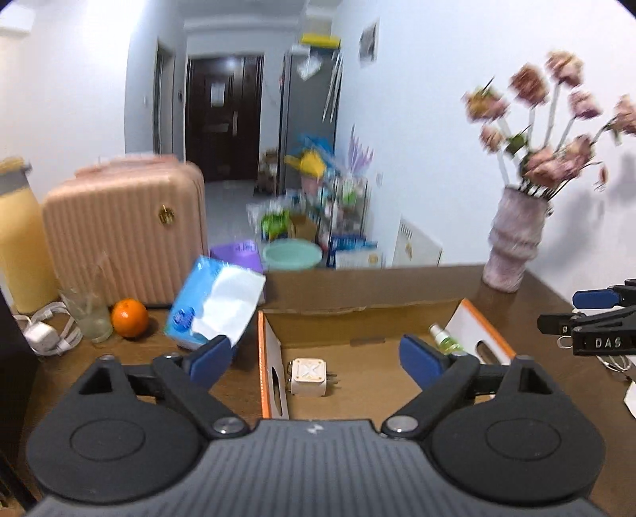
The spot at (74, 249) appears at a camera distance of 0.37 m.
Looking at the spot at (393, 129) and the spot at (242, 172), the one further back is the spot at (242, 172).
The spot at (521, 408) and the spot at (342, 232) sit about 2.15 m from each other.
From the spot at (393, 129) to the spot at (74, 249) it is 1.73 m.
Judging by eye, the spot at (293, 174) is 2.95 m from the camera.
For the spot at (77, 319) versus the spot at (342, 232), closer to the camera is the spot at (77, 319).
In this image, the depth of the spot at (521, 408) is roughly 0.06 m.
